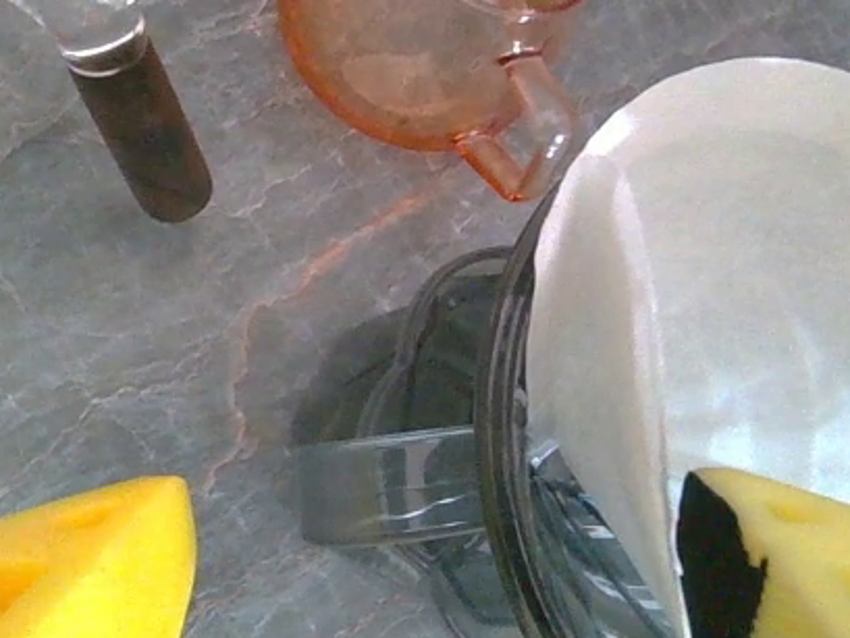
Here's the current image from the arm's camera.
With the white paper coffee filter as the reference, the brown-tipped handle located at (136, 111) lies to the left in the picture.
The answer for where the white paper coffee filter is vertically in the image relative to the brown-tipped handle is down.
